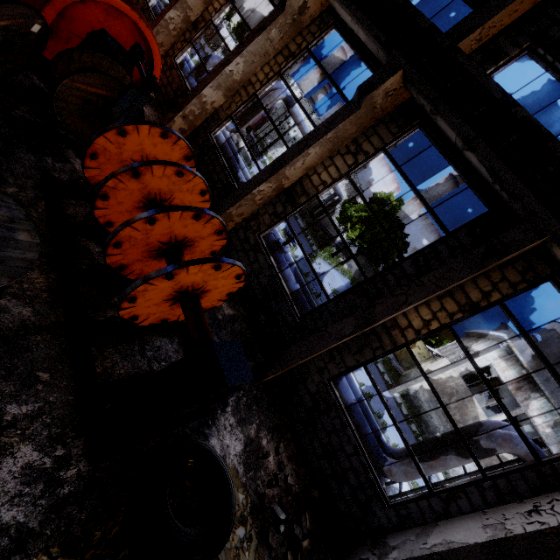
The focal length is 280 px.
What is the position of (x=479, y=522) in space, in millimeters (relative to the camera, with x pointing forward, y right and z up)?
(5098, 3640, -4421)

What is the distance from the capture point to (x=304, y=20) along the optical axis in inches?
340

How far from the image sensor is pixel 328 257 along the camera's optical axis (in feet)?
110

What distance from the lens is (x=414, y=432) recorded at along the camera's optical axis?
71.6 ft

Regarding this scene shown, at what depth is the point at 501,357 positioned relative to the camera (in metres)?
23.4

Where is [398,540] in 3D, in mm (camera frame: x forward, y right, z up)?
(5625, 2382, -5229)

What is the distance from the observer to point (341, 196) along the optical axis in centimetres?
3212

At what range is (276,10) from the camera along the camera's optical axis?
27.3 ft

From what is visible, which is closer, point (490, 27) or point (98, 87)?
point (98, 87)

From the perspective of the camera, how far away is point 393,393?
73.4 ft

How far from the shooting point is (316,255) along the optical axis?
25.7m

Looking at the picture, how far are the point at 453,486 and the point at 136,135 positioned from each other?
29.0ft

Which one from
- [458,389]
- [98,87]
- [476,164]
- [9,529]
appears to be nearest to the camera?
[9,529]

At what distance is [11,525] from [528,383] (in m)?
30.5

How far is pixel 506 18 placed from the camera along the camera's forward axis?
6.23 metres

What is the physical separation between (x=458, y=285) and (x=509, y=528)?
426 centimetres

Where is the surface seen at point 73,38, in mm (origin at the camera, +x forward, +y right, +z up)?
(6309, -4662, 5431)

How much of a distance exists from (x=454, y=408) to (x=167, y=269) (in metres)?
28.8

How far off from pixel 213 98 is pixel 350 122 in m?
5.26

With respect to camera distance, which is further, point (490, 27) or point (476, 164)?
point (490, 27)

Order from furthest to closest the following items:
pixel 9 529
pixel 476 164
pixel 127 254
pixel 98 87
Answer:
pixel 476 164, pixel 98 87, pixel 127 254, pixel 9 529

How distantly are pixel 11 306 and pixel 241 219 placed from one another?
6.07 meters

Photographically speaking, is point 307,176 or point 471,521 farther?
point 307,176
